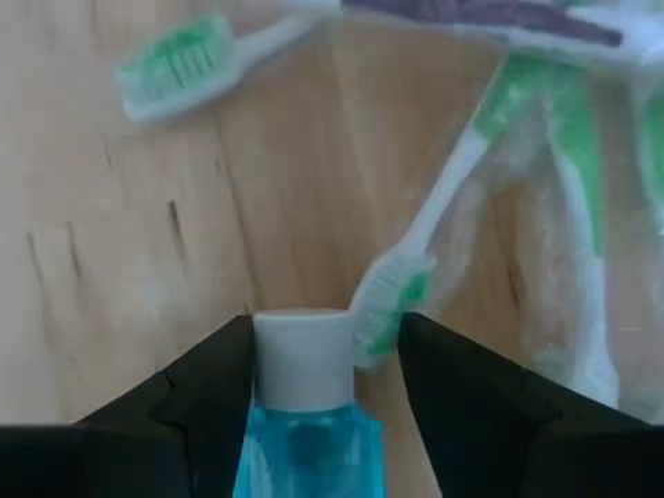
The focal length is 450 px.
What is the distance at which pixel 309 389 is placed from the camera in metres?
0.094

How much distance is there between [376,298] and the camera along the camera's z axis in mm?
103

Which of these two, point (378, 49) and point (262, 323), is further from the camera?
point (378, 49)

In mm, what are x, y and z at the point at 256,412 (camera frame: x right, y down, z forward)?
(-17, 36, 97)

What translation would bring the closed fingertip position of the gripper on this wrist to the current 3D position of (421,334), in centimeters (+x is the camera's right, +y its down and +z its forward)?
(1.9, -0.2, -1.5)

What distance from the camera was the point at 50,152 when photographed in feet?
0.352

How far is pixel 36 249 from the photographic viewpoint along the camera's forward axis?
0.105 meters

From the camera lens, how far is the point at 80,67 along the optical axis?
109 millimetres

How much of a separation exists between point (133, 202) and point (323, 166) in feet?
0.162

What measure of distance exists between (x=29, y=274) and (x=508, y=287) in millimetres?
121

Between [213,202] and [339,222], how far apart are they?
3.3 cm

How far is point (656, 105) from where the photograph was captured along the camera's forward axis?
4.68 inches

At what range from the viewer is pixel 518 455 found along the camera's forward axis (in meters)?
0.064

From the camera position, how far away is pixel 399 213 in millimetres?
119

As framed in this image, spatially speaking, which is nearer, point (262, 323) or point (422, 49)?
point (262, 323)

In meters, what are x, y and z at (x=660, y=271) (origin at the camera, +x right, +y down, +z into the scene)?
(0.083, 0.006, 0.121)

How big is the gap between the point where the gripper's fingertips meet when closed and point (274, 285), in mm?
19

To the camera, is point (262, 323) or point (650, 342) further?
point (650, 342)

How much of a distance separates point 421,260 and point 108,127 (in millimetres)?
84

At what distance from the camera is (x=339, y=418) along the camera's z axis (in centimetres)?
9.6

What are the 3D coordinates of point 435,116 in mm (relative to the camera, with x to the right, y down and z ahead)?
(27, -35, 122)

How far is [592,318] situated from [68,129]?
136 millimetres

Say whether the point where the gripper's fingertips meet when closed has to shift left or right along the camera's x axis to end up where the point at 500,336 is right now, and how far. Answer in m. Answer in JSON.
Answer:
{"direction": "right", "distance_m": 0.043}

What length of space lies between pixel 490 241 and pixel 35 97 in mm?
122

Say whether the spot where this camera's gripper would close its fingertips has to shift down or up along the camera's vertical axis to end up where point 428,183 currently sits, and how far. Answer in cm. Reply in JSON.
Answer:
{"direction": "up", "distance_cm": 3.7}
